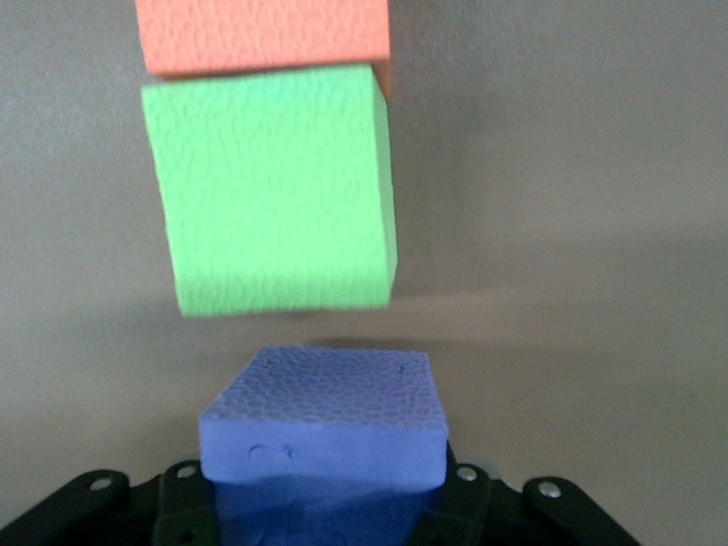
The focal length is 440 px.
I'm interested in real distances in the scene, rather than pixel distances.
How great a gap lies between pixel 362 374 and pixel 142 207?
113mm

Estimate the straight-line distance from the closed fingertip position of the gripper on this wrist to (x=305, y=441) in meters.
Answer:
0.07

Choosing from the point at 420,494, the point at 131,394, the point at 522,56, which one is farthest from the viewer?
the point at 131,394

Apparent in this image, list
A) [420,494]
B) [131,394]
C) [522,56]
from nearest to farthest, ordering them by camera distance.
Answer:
[420,494]
[522,56]
[131,394]

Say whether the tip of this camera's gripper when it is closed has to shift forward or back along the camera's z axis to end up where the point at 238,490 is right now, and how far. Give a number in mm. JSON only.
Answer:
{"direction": "back", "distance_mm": 60}

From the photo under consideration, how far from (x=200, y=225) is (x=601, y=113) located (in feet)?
0.47

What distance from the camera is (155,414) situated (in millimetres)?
194

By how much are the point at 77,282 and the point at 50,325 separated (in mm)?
24

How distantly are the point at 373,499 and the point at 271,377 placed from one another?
44 millimetres

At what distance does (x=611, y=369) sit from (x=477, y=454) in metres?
0.07

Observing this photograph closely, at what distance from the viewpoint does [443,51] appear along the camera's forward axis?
0.16 metres

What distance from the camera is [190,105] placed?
11.0cm

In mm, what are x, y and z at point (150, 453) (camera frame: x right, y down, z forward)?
(-98, 80, 198)

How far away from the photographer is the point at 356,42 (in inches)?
4.11

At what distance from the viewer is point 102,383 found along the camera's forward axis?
19.1 cm

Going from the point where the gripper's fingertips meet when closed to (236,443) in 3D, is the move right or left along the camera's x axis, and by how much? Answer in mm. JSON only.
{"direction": "left", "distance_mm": 20}

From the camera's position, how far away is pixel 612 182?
164mm

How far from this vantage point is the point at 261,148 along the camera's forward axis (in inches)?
4.42

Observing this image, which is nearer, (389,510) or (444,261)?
(389,510)

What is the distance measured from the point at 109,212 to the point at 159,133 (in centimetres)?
8.1

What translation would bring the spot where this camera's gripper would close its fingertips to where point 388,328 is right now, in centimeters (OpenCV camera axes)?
(1.9, -4.2, 1.7)

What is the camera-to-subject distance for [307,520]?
0.341 ft

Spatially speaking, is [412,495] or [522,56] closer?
[412,495]

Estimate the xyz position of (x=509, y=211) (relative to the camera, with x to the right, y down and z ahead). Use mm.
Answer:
(54, -26, 168)

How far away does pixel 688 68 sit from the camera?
0.15m

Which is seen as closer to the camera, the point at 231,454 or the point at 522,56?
the point at 231,454

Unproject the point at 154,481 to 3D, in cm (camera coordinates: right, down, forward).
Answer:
(-5.7, 5.5, 11.7)
